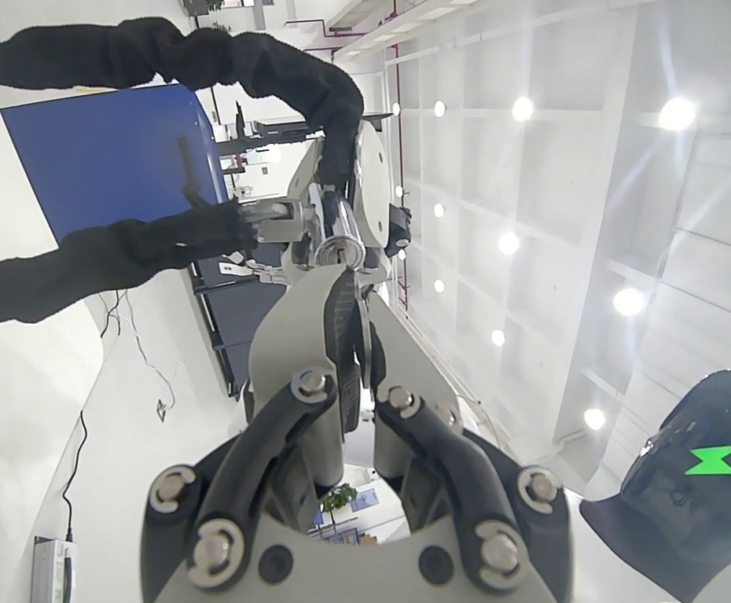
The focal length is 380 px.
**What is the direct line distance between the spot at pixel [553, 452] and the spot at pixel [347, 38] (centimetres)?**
Around 633.1 centimetres.

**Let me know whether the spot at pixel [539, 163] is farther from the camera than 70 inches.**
Yes.

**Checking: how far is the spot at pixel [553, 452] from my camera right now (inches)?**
It's 167.8 inches away.

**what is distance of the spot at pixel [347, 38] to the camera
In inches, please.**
It's roughly 218.3 inches from the lens.

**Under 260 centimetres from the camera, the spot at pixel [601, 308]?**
No.

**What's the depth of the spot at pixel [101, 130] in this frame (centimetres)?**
That's 89.6 centimetres.

